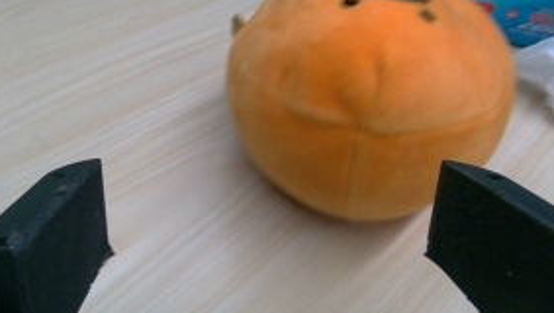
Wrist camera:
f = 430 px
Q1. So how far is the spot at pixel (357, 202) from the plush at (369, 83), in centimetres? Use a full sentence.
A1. The distance of the spot at pixel (357, 202) from the plush at (369, 83) is about 5.0 centimetres.

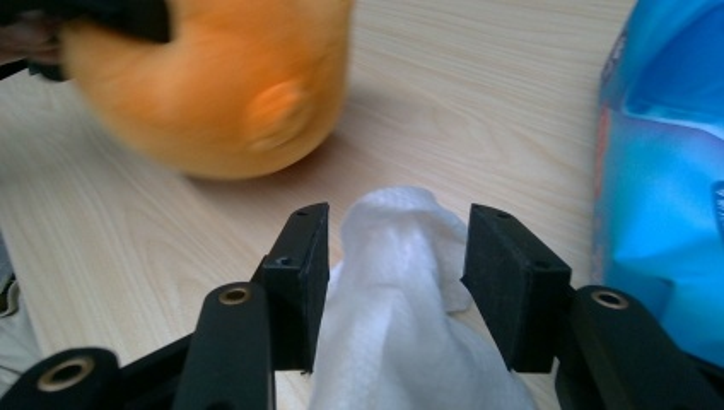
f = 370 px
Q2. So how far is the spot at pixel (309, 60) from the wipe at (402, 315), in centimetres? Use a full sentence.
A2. The distance of the spot at pixel (309, 60) from the wipe at (402, 315) is about 11.6 centimetres.

